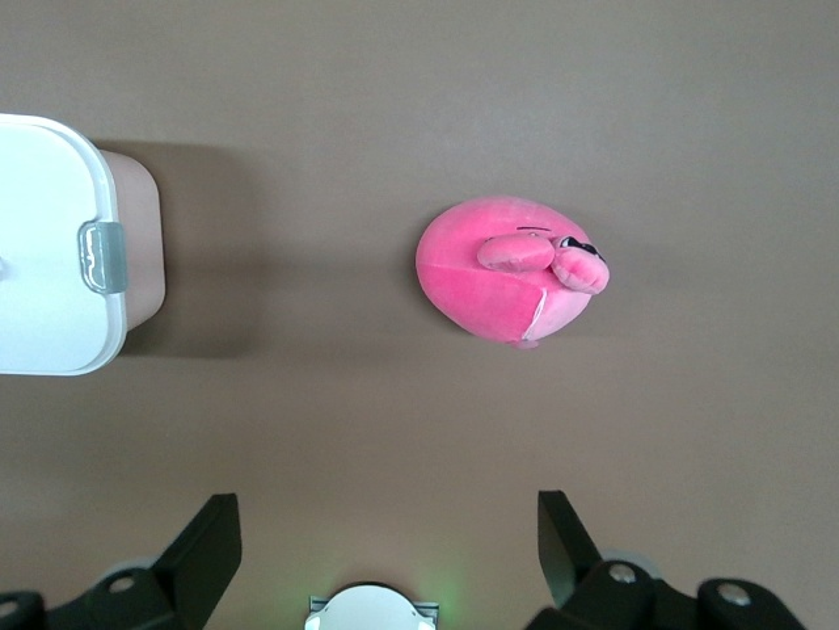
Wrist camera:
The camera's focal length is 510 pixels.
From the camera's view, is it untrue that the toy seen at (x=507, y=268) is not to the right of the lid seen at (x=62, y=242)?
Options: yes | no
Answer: yes
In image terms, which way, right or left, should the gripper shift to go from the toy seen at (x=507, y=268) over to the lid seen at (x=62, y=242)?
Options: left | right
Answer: left
